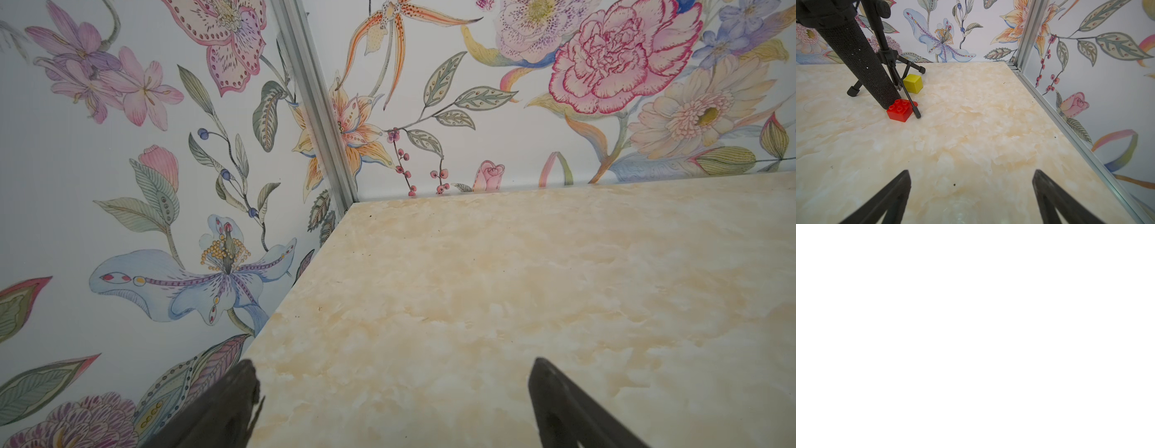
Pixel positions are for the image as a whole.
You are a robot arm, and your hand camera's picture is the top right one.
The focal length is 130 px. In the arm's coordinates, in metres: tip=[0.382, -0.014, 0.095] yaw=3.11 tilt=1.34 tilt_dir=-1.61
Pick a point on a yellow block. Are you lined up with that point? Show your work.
Yellow block: pixel (912, 83)
Where the gripper would land, going straight down: (967, 210)
Gap right in the image ≈ -0.130 m
Gap up in the image ≈ 0.204 m
Image right, in the arm's axes = (cos(yaw), sin(yaw)) = (cos(3.11), sin(3.11)) = (-1.000, 0.032)
Image up, in the arm's axes = (-sin(yaw), cos(yaw)) = (-0.032, -1.000)
Move = gap right × image right + gap up × image up = -0.130 × (-1.000, 0.032) + 0.204 × (-0.032, -1.000) = (0.123, -0.208) m
Target = tip + move = (0.382, -0.014) + (0.123, -0.208) = (0.505, -0.222) m
Length of the move = √(0.123² + (-0.208)²) = 0.242 m
Lined up (within 0.02 m)? 0.242 ≥ 0.02, so no
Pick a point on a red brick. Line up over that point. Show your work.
Red brick: pixel (901, 110)
Where the gripper would land, going straight down: (967, 210)
Gap right in the image ≈ -0.124 m
Gap up in the image ≈ 0.126 m
Image right, in the arm's axes = (cos(yaw), sin(yaw)) = (cos(3.11), sin(3.11)) = (-1.000, 0.032)
Image up, in the arm's axes = (-sin(yaw), cos(yaw)) = (-0.032, -1.000)
Move = gap right × image right + gap up × image up = -0.124 × (-1.000, 0.032) + 0.126 × (-0.032, -1.000) = (0.120, -0.130) m
Target = tip + move = (0.382, -0.014) + (0.120, -0.130) = (0.502, -0.144) m
Length of the move = √(0.120² + (-0.130)²) = 0.177 m
Lined up to begin with (within 0.02 m)? 0.177 ≥ 0.02, so no
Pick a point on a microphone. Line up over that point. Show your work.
Microphone: pixel (859, 63)
Where the gripper would land, going straight down: (967, 210)
Gap right in the image ≈ -0.155 m
Gap up in the image ≈ 0.123 m
Image right, in the arm's axes = (cos(yaw), sin(yaw)) = (cos(3.11), sin(3.11)) = (-1.000, 0.032)
Image up, in the arm's axes = (-sin(yaw), cos(yaw)) = (-0.032, -1.000)
Move = gap right × image right + gap up × image up = -0.155 × (-1.000, 0.032) + 0.123 × (-0.032, -1.000) = (0.151, -0.128) m
Target = tip + move = (0.382, -0.014) + (0.151, -0.128) = (0.533, -0.142) m
Length of the move = √(0.151² + (-0.128)²) = 0.198 m
Lined up to begin with (within 0.02 m)? 0.198 ≥ 0.02, so no
